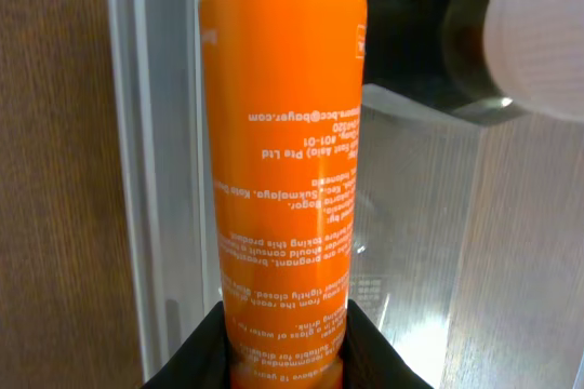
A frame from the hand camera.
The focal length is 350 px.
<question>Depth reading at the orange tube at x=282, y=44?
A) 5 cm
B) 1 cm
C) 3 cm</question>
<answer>A) 5 cm</answer>
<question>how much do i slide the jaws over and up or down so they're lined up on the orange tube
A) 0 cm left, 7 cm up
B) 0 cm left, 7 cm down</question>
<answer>A) 0 cm left, 7 cm up</answer>
